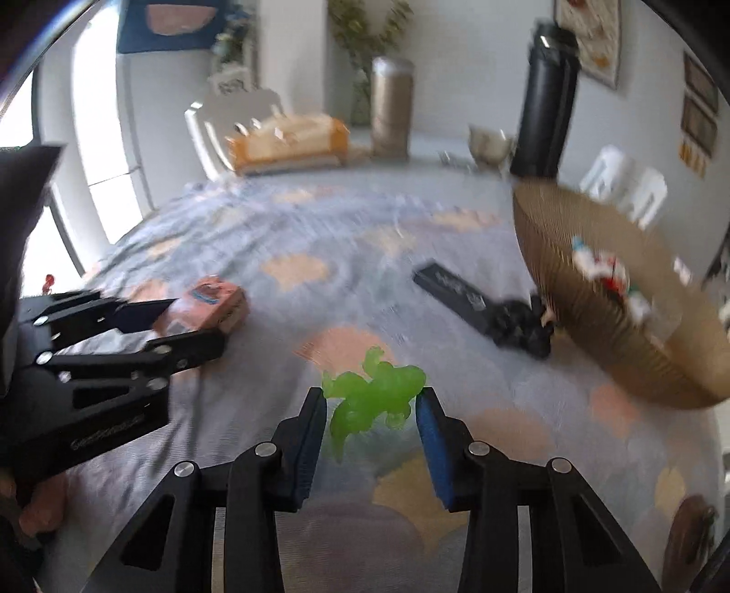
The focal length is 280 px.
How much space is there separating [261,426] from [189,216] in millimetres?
302

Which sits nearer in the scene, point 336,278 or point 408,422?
point 408,422

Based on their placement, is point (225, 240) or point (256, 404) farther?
point (225, 240)

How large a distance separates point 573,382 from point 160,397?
0.22 meters

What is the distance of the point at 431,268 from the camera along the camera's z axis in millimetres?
200

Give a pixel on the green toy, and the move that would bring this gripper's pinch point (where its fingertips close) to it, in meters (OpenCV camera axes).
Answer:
(372, 394), offset (0.001, -0.008, -0.018)

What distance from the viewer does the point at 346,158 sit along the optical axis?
1.292 feet

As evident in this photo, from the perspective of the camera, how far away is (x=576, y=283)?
110 mm

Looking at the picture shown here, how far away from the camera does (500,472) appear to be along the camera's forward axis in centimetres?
6.4

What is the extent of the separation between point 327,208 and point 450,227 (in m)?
0.13

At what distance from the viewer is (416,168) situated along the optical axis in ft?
1.37

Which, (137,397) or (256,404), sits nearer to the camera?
(137,397)

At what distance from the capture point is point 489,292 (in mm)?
202

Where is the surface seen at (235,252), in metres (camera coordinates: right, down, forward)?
(-0.118, -0.063, 0.226)

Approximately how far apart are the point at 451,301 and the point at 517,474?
131mm

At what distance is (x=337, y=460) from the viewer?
0.389 ft

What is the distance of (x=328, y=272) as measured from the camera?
0.691ft

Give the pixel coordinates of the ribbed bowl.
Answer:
(639,346)

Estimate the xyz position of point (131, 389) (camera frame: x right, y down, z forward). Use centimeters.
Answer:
(-8.4, 2.3, 7.1)
